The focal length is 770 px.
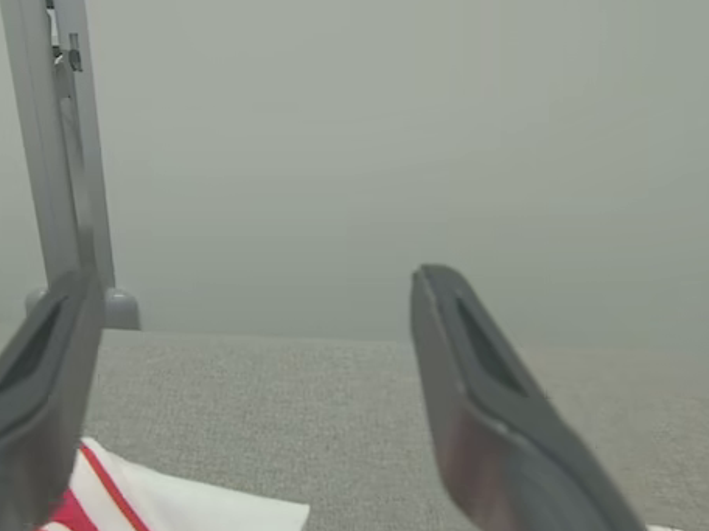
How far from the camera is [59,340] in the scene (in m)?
0.086

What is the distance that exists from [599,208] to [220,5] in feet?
1.251

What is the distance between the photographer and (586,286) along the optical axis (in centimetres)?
75.7

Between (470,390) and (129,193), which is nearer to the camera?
(470,390)

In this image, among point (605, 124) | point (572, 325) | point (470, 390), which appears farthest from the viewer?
point (572, 325)

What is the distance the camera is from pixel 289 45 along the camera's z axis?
654 mm

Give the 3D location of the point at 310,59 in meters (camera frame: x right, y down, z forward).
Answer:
(-0.040, -0.178, 0.660)

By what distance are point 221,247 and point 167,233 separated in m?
0.055

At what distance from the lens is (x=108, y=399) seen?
1.307 feet

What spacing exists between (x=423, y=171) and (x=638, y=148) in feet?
0.597

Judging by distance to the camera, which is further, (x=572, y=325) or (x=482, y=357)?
(x=572, y=325)

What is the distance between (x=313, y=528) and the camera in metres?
0.325

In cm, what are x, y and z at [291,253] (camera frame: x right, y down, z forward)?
(-6.4, -1.1, 74.5)

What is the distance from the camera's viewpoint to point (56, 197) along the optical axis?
0.715 meters

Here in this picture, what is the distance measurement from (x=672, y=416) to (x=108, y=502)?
0.296 m

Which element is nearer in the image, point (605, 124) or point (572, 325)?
point (605, 124)

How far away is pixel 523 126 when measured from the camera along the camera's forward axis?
687 mm

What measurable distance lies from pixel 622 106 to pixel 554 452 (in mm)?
653

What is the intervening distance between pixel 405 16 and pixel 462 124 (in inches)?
4.26

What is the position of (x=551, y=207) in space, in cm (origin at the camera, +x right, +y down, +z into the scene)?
(17.3, -5.3, 72.2)

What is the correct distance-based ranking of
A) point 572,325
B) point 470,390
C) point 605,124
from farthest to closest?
point 572,325, point 605,124, point 470,390

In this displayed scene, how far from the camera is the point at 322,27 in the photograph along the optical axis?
64.7 cm

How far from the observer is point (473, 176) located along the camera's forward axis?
0.709 meters
